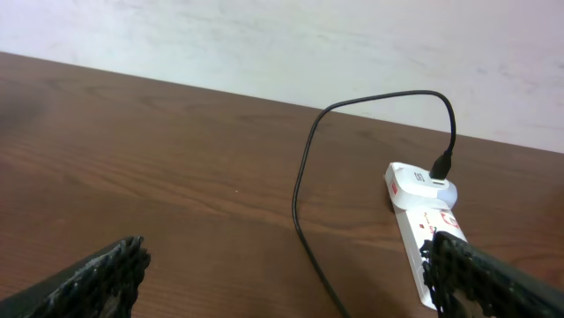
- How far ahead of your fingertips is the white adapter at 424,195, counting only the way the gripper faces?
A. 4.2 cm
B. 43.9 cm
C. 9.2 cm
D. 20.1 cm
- D
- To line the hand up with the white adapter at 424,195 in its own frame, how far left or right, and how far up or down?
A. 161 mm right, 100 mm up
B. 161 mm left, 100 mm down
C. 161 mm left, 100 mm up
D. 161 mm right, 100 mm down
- D
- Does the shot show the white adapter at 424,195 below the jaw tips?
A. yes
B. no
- B
